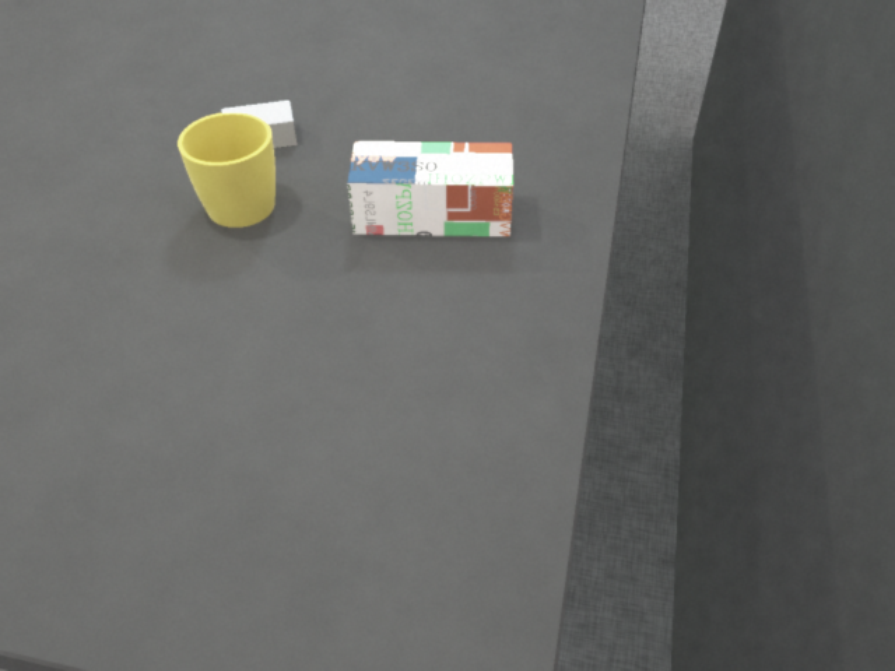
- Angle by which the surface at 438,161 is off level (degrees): 0
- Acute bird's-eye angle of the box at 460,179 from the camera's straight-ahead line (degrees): 88
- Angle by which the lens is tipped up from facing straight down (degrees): 43
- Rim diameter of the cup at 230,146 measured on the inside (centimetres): 6.6
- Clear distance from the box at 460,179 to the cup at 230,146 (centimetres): 6.3
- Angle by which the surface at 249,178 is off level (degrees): 86
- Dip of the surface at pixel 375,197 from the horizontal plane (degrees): 90
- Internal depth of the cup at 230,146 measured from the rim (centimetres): 6.4
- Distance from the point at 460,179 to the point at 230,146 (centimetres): 20.2
